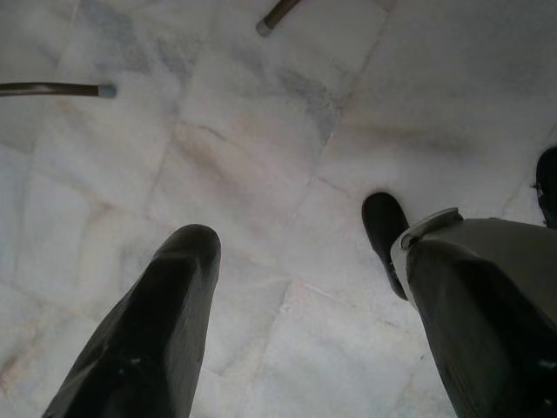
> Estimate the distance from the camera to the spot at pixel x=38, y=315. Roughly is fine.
785 millimetres
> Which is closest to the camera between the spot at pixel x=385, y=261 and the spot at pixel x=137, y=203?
The spot at pixel x=385, y=261
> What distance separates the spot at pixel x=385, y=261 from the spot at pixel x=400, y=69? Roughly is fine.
332 millimetres
